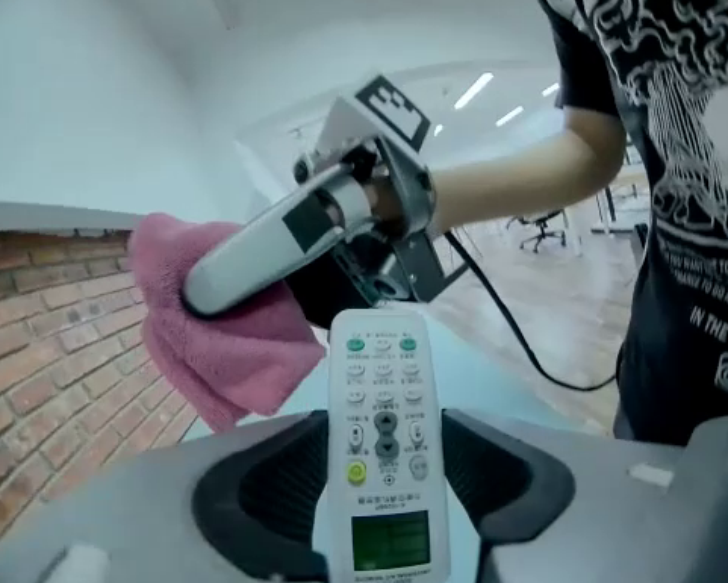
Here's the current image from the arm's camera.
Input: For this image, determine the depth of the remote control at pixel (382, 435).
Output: 94 millimetres.
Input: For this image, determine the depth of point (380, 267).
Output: 144 millimetres.
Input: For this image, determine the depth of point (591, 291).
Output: 1366 millimetres.
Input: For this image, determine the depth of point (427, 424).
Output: 95 millimetres.
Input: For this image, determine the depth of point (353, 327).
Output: 112 millimetres.
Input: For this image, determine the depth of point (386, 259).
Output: 143 millimetres.
